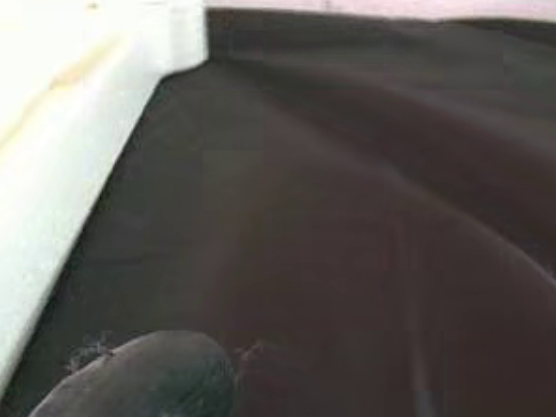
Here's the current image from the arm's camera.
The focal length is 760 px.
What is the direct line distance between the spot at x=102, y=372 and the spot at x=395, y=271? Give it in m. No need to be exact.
Straight line: 0.14 meters.
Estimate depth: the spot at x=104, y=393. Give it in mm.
77 millimeters from the camera.
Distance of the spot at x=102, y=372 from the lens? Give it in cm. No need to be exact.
Somewhere near 8 centimeters.
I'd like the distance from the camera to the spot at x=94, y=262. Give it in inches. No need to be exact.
Looks like 9 inches.
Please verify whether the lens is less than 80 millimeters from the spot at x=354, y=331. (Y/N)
N
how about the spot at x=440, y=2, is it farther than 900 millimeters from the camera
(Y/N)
N
